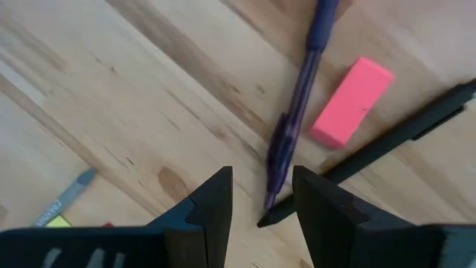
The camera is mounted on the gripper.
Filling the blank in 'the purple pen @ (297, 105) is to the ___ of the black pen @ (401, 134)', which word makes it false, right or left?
right
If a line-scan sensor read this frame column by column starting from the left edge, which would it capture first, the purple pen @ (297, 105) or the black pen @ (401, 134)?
the purple pen
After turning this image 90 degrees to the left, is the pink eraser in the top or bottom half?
top
